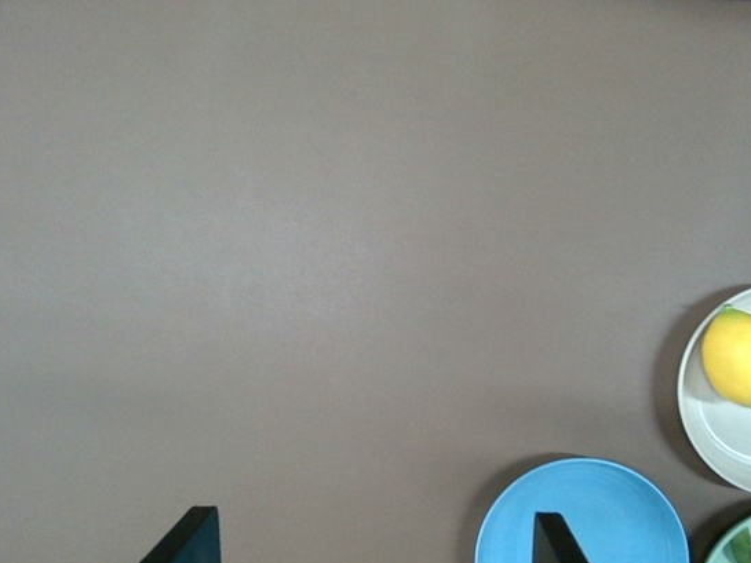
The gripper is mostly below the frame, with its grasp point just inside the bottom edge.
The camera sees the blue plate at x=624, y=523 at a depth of 50 cm.
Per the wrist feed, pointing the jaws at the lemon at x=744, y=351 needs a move up.
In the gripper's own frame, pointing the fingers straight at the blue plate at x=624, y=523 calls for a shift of 21 cm right and 15 cm down.
